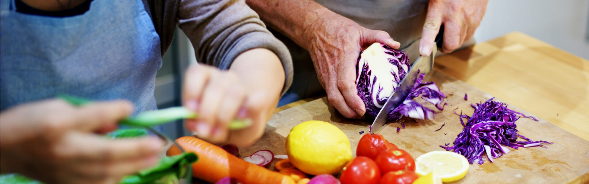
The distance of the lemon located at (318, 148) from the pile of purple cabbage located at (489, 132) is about 11in.
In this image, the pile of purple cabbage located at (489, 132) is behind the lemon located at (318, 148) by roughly 5in.
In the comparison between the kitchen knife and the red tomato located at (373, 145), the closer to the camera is the red tomato.
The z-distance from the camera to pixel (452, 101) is 33in.
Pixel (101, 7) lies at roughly 22in from the camera.
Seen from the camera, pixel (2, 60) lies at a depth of 21in.
